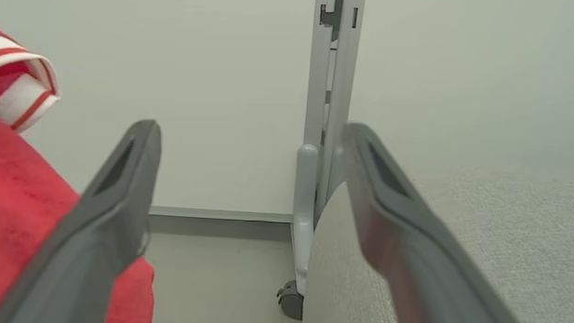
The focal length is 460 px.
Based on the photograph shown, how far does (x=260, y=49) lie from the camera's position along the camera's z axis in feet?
2.596

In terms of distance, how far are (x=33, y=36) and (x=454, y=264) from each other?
0.864 meters

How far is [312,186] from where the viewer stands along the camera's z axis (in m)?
0.902

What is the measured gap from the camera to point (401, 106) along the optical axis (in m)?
0.846

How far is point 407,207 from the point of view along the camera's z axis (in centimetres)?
8.7

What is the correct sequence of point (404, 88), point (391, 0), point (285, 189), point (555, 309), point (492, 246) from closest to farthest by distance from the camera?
point (555, 309)
point (492, 246)
point (391, 0)
point (404, 88)
point (285, 189)

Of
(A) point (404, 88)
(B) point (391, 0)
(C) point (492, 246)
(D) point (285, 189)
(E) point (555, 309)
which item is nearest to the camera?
(E) point (555, 309)

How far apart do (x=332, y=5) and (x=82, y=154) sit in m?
0.558

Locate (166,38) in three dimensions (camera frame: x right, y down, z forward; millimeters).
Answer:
(-213, -217, 773)

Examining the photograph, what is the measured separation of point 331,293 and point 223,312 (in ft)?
1.246

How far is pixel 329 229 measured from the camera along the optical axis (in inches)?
22.16

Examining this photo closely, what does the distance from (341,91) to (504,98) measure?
28.5 cm

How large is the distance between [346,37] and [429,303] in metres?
0.758

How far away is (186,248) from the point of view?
94.3 cm

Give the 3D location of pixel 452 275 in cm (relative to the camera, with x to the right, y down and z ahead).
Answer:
(2.5, 1.7, 7.5)

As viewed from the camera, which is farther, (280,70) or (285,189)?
(285,189)

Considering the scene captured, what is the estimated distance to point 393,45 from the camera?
2.604ft

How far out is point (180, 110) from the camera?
2.742ft

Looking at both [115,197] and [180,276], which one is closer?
[115,197]

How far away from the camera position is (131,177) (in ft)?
0.292

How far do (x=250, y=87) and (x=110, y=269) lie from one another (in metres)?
0.757

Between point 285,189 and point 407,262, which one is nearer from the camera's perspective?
point 407,262

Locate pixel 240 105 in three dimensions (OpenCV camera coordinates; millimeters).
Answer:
(-86, -103, 837)
